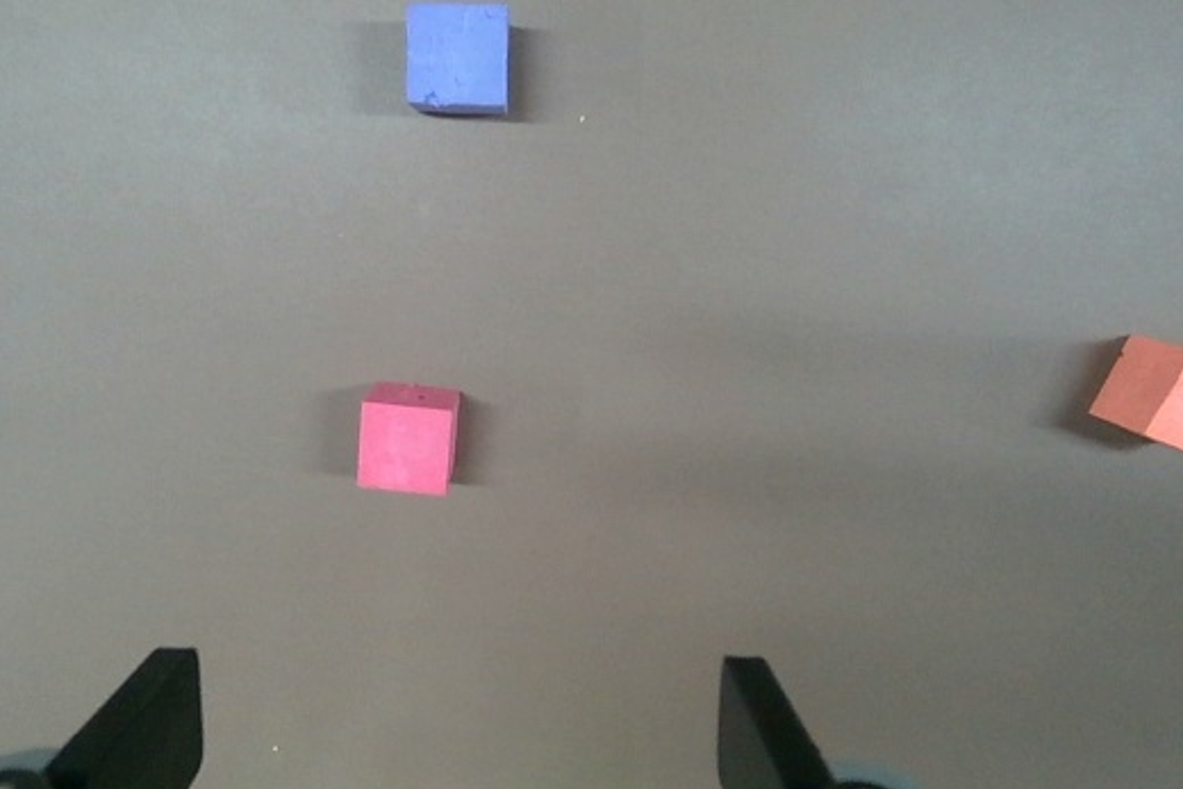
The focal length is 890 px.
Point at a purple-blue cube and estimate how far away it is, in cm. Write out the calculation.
Position in the image: (458, 60)
Opposite edges: (458, 3), (458, 112)
Apparent size = 112 − 3 = 109 px
Real size ≈ 6.4 cm
Depth = focal length × real size ÷ apparent size = 890 × 6.4 ÷ 109 = 52.3 cm
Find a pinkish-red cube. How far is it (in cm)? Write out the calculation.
Position in the image: (406, 437)
Opposite edges: (357, 433), (457, 444)
Apparent size = √((457 − 357)² + (444 − 433)²) = 101 px
Real size ≈ 6.6 cm
Depth = focal length × real size ÷ apparent size = 890 × 6.6 ÷ 101 = 58.2 cm
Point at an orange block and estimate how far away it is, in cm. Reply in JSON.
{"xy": [1168, 399], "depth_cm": 56.8}
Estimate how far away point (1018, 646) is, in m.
0.670
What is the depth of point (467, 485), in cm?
65.0
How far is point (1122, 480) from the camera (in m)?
0.643
